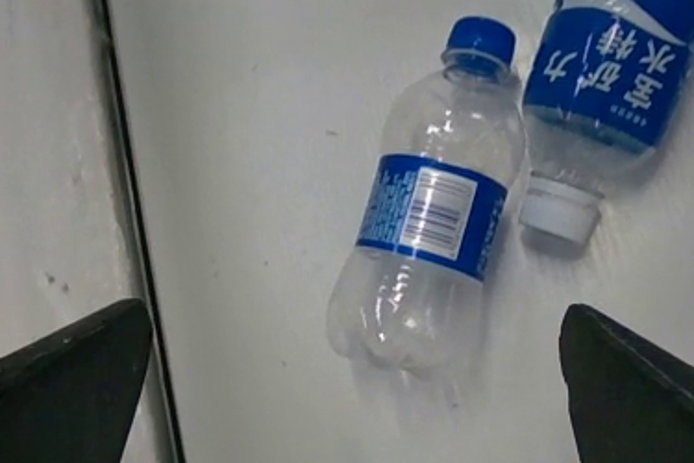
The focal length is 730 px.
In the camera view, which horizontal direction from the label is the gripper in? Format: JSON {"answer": "left"}
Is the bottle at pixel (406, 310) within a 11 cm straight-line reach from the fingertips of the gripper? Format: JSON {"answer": false}
